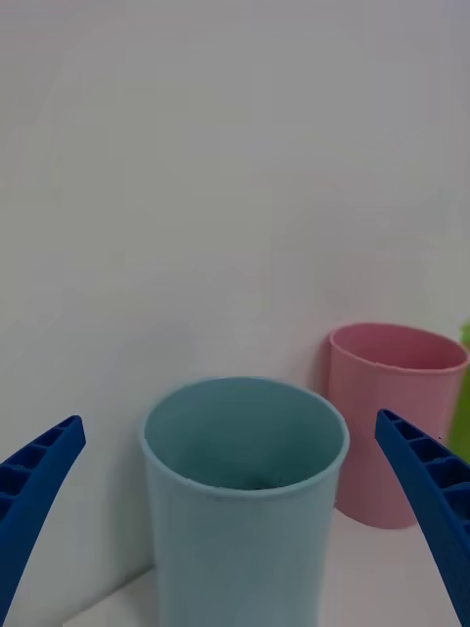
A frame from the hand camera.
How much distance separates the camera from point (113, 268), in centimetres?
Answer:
33 cm
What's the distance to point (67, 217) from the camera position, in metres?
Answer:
0.30 m
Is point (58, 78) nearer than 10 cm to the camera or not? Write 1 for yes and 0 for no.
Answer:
0
